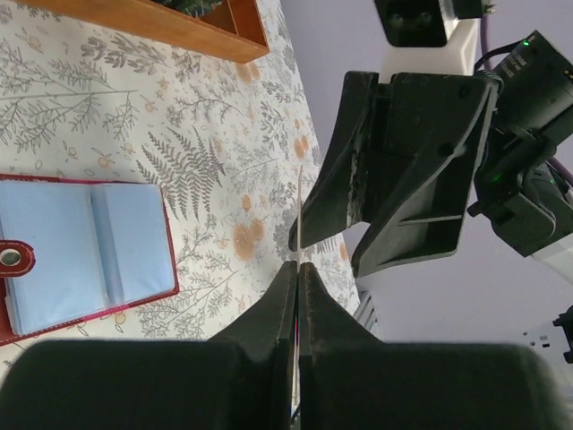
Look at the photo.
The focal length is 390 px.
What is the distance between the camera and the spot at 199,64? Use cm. Around 47.9 centimeters.
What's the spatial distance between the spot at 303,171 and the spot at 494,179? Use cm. Around 42.5 centimeters.
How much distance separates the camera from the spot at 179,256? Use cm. Around 37.8 centimeters.
